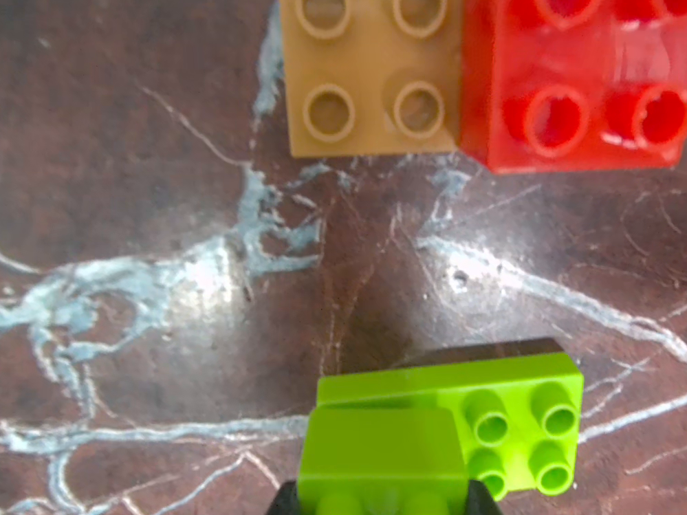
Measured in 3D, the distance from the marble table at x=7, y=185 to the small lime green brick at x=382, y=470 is 92 millimetres.
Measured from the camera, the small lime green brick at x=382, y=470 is 88 millimetres away.
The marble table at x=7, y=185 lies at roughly 99 millimetres from the camera.
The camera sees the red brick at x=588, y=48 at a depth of 63 millimetres.
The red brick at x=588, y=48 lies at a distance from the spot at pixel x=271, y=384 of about 95 millimetres.
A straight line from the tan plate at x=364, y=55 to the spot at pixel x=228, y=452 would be 97 millimetres long.
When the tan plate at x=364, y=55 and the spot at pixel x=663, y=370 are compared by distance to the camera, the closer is the tan plate at x=364, y=55.
